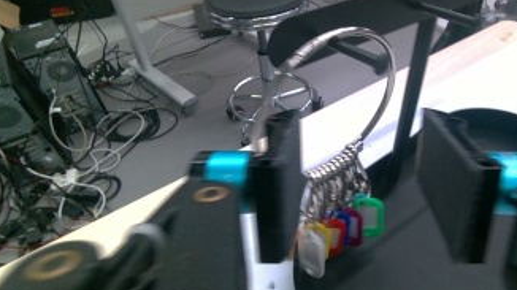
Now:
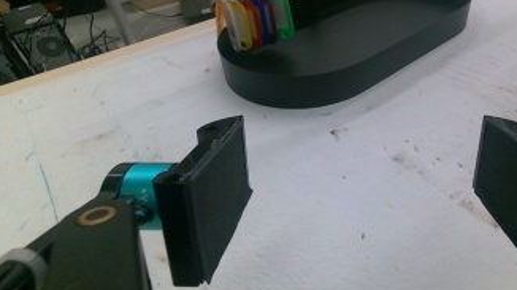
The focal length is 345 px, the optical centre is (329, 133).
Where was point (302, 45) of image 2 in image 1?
[385, 240]
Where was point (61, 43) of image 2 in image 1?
[72, 67]
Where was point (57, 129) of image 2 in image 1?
out of view
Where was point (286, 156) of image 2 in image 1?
out of view
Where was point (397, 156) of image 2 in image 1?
out of view
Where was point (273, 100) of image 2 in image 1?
out of view
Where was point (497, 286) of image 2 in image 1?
out of view
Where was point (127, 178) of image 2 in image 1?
on the gripper
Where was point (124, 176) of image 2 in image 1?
on the gripper
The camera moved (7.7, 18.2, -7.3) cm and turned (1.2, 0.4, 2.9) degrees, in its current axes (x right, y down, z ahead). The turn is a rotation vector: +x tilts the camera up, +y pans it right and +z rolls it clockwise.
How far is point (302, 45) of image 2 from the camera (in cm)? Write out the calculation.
Match in image 1: (385, 240)
Lens distortion: small
Without the rotation = (385, 240) rotated by (-1.2, -0.4, -2.9) degrees = (388, 245)
Parallax in y = 245 − 45 = 200 px
Pixels from centre = 245 − 133 = 112 px
Depth = (focal length × move down − pixels from centre × move ahead) / parallax = (345 × 18.2 − 112 × (-7.3)) / 200 = (6279 − (-817.6)) / 200 = 7096.6 / 200 = 35.5 cm
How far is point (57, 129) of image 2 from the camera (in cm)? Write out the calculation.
Match in image 1: out of view, so can't triangulate
Depth ≈ 26.3 cm
